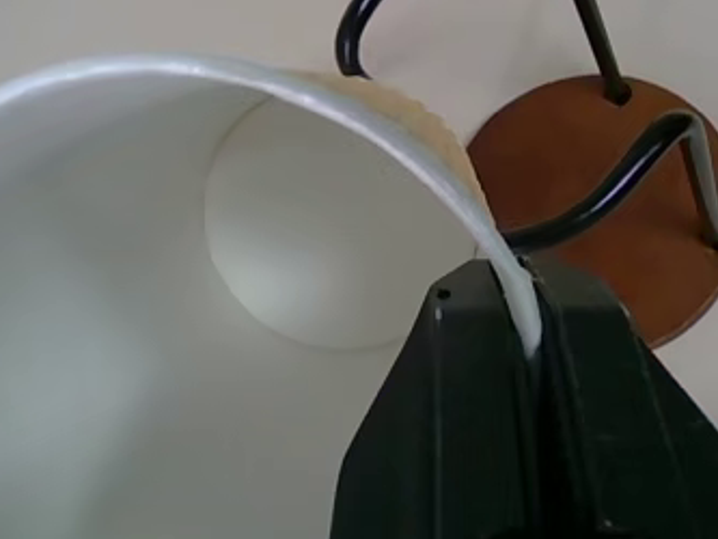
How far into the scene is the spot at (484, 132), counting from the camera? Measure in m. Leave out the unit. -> 0.300
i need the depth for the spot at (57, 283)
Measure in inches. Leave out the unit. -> 4.7
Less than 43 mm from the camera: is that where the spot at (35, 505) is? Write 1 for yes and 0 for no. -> 0
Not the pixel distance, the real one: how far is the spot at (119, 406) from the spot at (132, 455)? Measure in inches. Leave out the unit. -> 0.3
